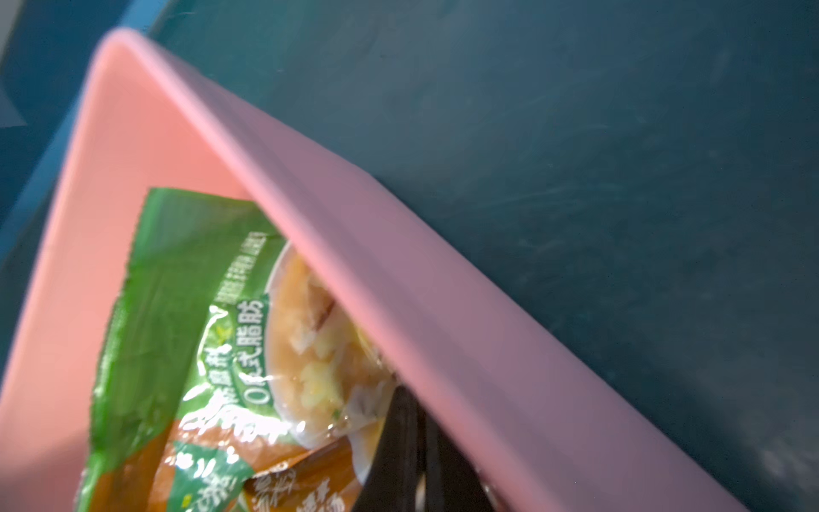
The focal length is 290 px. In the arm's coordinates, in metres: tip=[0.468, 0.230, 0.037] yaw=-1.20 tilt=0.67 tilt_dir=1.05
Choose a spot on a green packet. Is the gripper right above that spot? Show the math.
Green packet: pixel (240, 374)
Going straight down, the gripper lands at: (446, 388)
Gap right in the image ≈ -0.049 m
Gap up in the image ≈ 0.014 m
Image right, in the arm's axes = (cos(yaw), sin(yaw)) = (cos(-1.20), sin(-1.20)) = (0.362, -0.932)
Image up, in the arm's axes = (-sin(yaw), cos(yaw)) = (0.932, 0.362)
Move = gap right × image right + gap up × image up = -0.049 × (0.362, -0.932) + 0.014 × (0.932, 0.362) = (-0.005, 0.051) m
Goal = tip + move = (0.468, 0.230) + (-0.005, 0.051) = (0.463, 0.281) m
Length of the move = √((-0.005)² + 0.051²) = 0.051 m
Lined up (within 0.02 m)? 0.051 ≥ 0.02, so no
